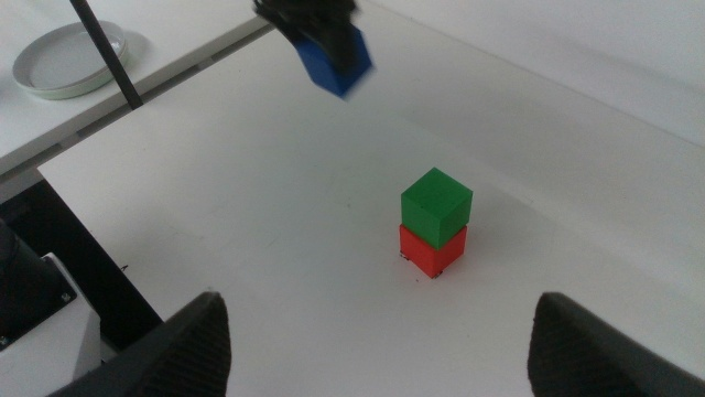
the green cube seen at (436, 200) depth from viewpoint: 0.46 m
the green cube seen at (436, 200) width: 0.07 m
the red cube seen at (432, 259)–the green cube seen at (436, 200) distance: 0.07 m
